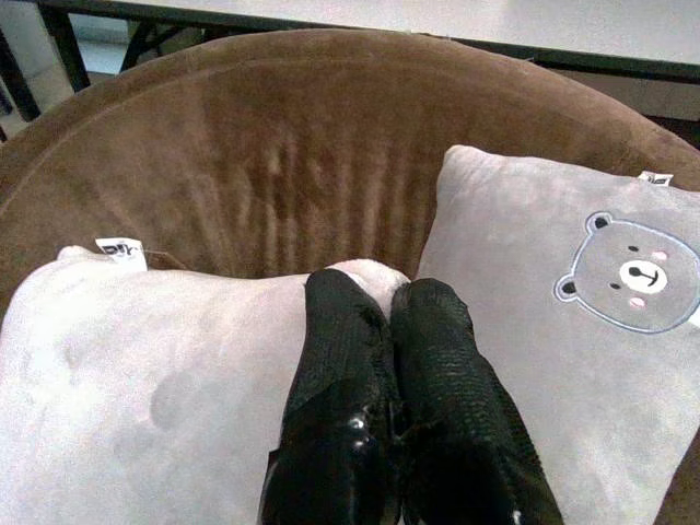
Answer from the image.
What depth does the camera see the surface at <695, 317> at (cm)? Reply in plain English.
Roughly 28.1 cm.

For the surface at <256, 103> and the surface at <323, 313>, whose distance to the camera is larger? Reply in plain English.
The surface at <256, 103> is farther.

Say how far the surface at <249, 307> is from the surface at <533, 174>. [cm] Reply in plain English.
approx 31.2 cm

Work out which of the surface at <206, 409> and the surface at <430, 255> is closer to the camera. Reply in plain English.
Going with the surface at <206, 409>.

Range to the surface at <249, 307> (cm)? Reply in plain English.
It's roughly 12.8 cm from the lens.

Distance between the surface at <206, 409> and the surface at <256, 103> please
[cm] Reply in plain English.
Around 43.6 cm.

